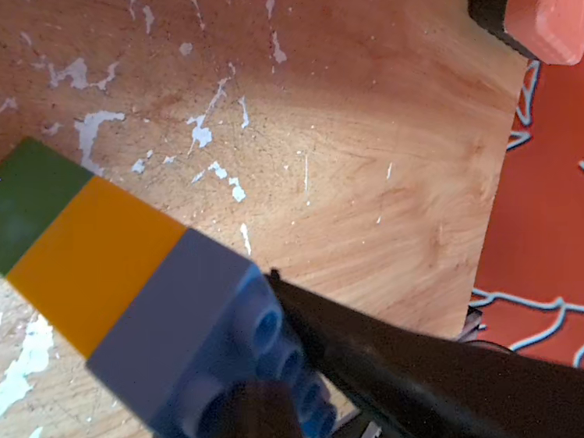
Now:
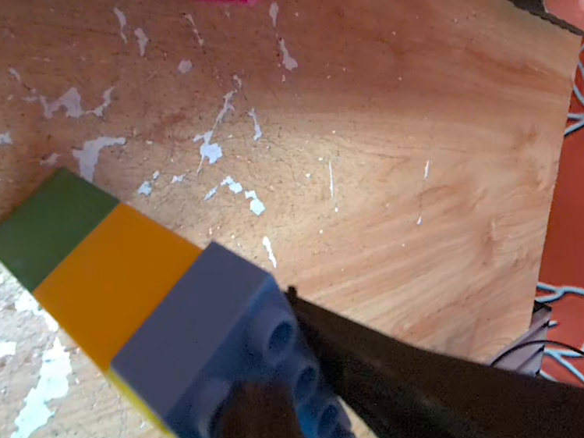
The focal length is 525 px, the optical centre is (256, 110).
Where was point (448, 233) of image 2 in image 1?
[402, 234]
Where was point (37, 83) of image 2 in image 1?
[46, 50]
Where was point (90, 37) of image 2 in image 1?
[101, 9]
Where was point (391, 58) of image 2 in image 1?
[367, 62]
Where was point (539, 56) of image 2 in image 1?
[491, 74]
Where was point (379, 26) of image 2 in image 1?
[360, 29]
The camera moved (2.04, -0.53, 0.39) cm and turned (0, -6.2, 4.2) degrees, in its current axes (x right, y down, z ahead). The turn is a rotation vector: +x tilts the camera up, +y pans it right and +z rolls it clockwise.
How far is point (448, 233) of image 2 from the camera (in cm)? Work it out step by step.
Match in image 1: (402, 234)
Lens distortion: small, but non-square pixels can throw off triangulation
Estimated depth ≈ 38.9 cm
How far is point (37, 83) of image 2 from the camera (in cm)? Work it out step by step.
Match in image 1: (46, 50)
Lens distortion: small
Without the rotation = (46, 50) rotated by (0, 6.2, -4.2) degrees = (106, 65)
Disparity in x = 106 − 37 = 69 px
Pixels from centre = 106 − 256 = -150 px
Depth = (focal length × move right − pixels from centre × move ahead) / disparity = (525 × 2.04 − (-150) × 0.39) / 69 = (1071 − (-58.5)) / 69 = 1129.5 / 69 = 16.4 cm
